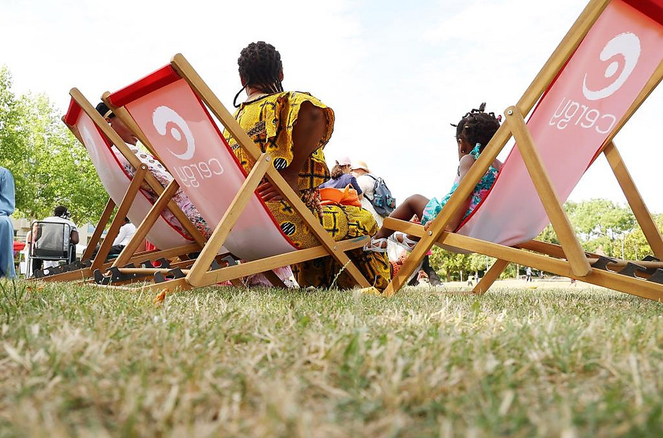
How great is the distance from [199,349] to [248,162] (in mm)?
2296

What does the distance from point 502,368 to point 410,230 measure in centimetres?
223

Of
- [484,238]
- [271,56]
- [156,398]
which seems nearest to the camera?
[156,398]

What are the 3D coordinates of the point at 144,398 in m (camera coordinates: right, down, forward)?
(-0.30, 0.28, 0.82)

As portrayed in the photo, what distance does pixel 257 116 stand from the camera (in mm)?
3314

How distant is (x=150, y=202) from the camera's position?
4.21m

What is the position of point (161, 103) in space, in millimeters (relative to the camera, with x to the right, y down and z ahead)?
(-952, -649, 2891)

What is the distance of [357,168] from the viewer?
6.84 m

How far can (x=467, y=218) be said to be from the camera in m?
3.00

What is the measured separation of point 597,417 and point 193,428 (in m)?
0.58

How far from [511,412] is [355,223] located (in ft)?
9.63

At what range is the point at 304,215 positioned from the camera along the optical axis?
3.11 meters

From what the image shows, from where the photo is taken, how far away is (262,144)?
10.7 ft

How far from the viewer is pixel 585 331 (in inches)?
53.4

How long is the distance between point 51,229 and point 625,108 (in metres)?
7.19

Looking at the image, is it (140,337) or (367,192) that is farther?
(367,192)

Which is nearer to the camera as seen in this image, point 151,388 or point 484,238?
point 151,388

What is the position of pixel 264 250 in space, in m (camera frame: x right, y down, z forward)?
(-0.42, 0.20, 3.25)

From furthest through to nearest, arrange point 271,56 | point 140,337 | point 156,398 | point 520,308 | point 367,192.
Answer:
point 367,192 → point 271,56 → point 520,308 → point 140,337 → point 156,398

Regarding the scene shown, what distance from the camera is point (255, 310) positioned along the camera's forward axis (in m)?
1.81

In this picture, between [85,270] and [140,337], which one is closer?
[140,337]

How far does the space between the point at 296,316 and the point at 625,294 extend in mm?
3331

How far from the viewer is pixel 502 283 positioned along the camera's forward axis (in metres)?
12.3
